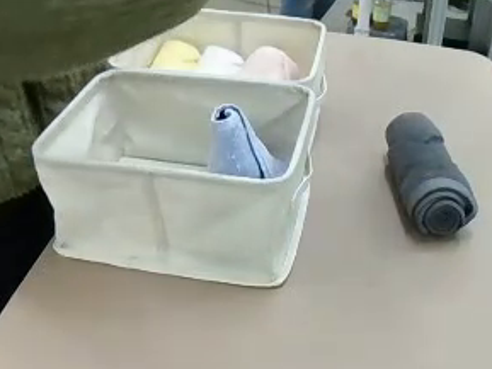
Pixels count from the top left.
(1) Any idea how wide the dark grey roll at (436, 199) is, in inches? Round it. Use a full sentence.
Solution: The dark grey roll at (436, 199) is approximately 3 inches in width.
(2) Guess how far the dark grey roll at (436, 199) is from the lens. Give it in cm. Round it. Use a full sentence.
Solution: From the viewpoint of this photo, the dark grey roll at (436, 199) is 70 centimetres away.
